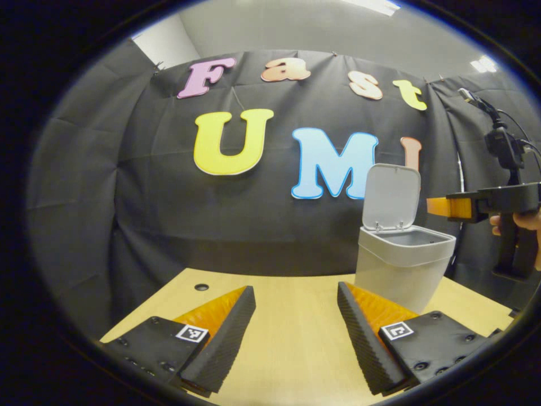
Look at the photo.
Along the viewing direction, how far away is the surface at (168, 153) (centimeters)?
64.9
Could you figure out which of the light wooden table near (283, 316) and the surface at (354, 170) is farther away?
surface at (354, 170)
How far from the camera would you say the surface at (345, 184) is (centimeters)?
62.3
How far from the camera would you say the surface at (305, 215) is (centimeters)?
65.4
